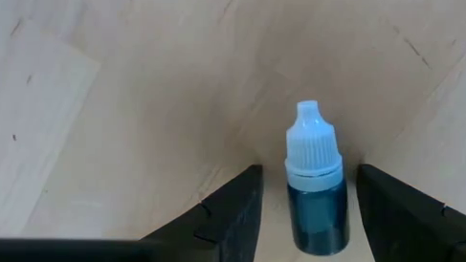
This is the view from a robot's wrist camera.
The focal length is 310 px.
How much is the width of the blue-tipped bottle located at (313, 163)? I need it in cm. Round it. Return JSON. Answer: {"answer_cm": 2}
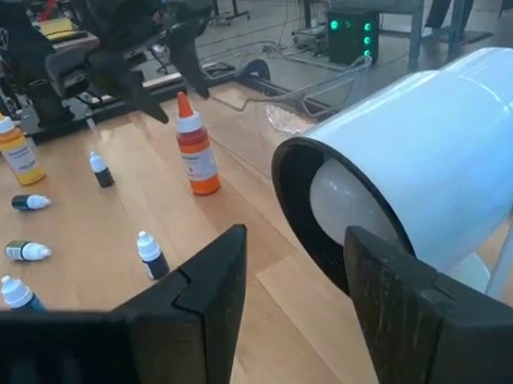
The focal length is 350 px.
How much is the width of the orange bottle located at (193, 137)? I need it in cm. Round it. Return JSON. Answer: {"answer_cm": 3}
